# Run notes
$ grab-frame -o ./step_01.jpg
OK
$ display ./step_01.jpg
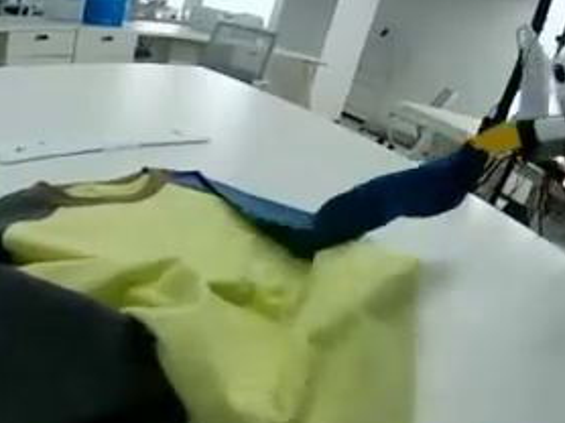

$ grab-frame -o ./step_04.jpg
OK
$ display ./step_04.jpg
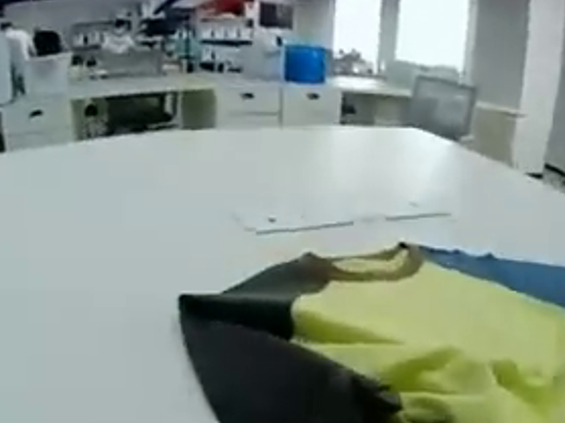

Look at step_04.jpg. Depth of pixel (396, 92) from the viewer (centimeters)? 293.0 cm
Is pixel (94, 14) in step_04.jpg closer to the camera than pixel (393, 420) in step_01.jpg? nope
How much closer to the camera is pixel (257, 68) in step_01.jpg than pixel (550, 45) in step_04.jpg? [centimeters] 88.6 cm
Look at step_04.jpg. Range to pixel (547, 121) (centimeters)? 395.5 cm
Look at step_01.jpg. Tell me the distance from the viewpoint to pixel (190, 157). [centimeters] 53.8 cm
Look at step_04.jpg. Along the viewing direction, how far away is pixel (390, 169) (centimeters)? 80.6 cm
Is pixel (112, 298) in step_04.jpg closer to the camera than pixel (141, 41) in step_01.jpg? yep
